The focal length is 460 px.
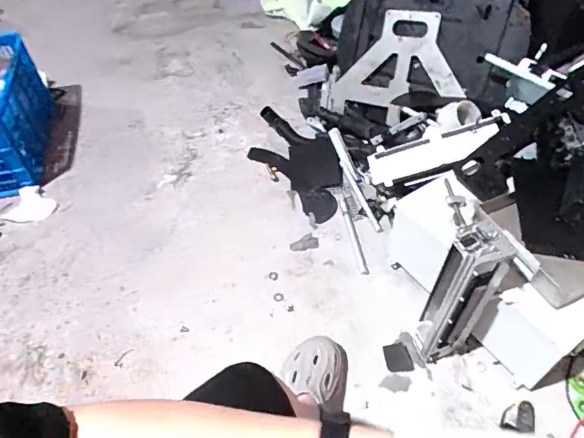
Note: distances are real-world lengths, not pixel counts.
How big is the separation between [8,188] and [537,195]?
1299 mm

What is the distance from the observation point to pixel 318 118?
1.493m

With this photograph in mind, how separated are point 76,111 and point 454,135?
3.930 ft

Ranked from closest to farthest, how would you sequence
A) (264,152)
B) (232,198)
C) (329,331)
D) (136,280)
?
(329,331), (136,280), (232,198), (264,152)

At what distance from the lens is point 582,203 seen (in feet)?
2.868

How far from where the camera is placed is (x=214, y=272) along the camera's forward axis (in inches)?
44.24

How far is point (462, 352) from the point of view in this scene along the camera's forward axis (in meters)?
0.950

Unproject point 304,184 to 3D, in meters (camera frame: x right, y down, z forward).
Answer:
(0.039, -0.100, 1.330)

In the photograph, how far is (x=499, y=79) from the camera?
123.8cm

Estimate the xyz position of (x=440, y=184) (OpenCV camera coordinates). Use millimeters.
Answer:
(327, -75, 986)

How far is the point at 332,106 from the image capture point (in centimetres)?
149.1

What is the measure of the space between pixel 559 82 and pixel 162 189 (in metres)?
1.084

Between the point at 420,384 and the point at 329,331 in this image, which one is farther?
the point at 329,331

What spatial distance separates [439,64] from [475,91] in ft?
0.439

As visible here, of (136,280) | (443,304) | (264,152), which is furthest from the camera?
(264,152)

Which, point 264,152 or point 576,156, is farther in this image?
point 264,152

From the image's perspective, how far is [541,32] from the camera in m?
1.142

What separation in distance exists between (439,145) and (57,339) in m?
0.985

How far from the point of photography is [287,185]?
1322 mm

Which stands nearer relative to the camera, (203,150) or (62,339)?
(62,339)

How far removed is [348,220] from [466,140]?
36.0cm

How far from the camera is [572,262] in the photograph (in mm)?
857

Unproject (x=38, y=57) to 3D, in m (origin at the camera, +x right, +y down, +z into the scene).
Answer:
(-1.346, -0.861, 2.516)
